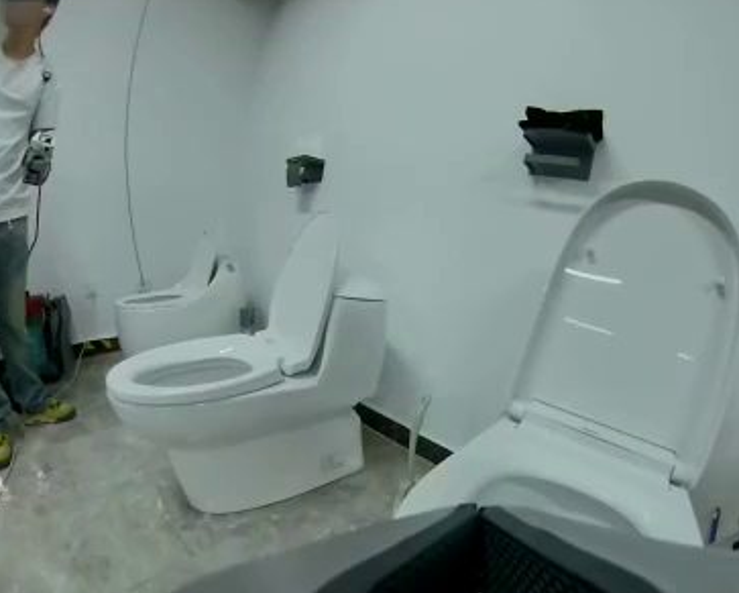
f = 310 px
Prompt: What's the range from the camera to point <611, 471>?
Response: Maybe 34.0 centimetres.

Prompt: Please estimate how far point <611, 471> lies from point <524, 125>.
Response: ~81.6 centimetres

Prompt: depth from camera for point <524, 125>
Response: It's roughly 68.7 centimetres from the lens.

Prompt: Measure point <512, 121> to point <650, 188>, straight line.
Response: It's about 50.4 centimetres.

